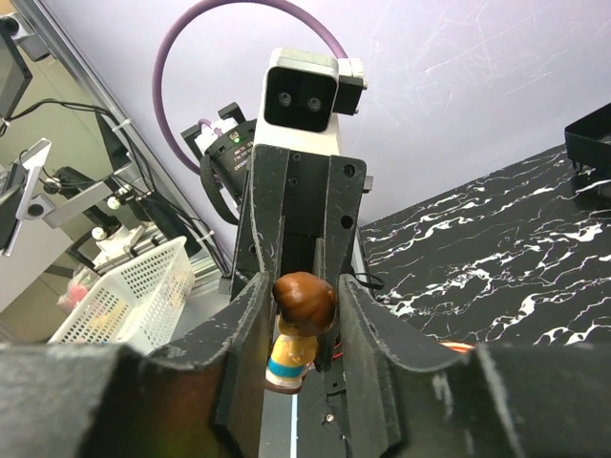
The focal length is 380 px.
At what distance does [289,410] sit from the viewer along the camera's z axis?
1.545 feet

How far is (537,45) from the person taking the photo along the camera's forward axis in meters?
0.611

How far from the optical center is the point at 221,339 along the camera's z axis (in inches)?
3.29

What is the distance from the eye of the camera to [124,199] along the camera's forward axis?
4.004 feet

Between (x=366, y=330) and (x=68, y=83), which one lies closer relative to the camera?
(x=366, y=330)

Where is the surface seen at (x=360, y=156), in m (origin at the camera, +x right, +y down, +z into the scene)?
(0.098, -0.146, 0.715)

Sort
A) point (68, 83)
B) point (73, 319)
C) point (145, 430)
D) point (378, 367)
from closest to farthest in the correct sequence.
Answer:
point (145, 430)
point (378, 367)
point (68, 83)
point (73, 319)

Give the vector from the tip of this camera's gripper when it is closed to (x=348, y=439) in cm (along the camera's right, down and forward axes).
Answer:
(4.5, 20.4, 25.2)

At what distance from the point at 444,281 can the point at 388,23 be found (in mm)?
421

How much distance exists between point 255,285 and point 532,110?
2.349 ft

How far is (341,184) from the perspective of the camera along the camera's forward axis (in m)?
0.212

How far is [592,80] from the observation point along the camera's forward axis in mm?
632

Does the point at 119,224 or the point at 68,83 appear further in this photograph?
the point at 119,224

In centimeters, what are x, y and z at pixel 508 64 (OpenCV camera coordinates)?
(33.7, -28.6, 62.7)

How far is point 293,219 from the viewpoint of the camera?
0.224 metres

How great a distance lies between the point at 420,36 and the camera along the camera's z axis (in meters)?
0.612

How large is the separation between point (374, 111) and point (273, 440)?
21.47 inches

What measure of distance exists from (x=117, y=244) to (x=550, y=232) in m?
1.251

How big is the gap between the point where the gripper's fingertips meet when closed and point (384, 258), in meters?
0.501

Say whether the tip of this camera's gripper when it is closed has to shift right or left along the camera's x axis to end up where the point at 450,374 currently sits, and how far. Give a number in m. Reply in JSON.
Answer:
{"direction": "right", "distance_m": 0.018}

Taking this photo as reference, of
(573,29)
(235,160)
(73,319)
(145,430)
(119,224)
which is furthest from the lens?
(119,224)

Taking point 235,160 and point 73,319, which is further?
point 73,319

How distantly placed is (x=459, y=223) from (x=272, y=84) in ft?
1.596

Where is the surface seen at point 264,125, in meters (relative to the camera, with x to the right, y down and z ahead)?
(-0.028, -0.069, 0.238)

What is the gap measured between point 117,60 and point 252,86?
0.229 m

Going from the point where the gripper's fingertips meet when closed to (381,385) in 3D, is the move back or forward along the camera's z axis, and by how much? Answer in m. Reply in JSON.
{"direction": "back", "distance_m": 0.075}

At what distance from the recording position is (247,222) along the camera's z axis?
21.9cm
